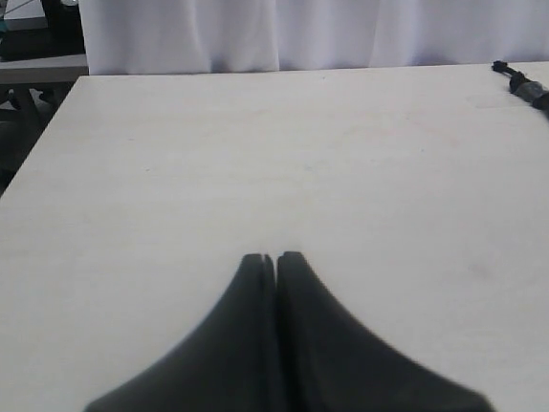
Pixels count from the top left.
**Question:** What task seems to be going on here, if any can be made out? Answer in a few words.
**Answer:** Unclear; gripper held over a table

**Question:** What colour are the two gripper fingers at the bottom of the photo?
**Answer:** Black

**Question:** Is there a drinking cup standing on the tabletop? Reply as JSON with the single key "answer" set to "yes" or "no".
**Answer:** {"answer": "no"}

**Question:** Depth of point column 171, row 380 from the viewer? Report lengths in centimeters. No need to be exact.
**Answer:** 6

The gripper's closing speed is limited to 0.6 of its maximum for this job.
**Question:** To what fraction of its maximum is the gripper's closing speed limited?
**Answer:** The gripper's closing speed is limited to 0.6 of its maximum.

